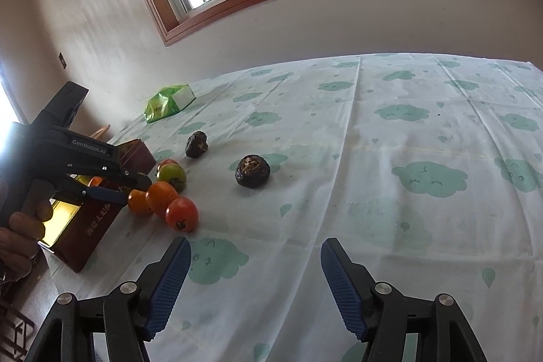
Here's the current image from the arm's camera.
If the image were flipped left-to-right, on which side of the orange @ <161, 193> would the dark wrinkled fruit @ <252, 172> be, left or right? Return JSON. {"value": "left"}
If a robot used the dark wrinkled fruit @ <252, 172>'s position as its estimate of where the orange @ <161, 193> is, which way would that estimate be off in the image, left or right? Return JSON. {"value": "right"}
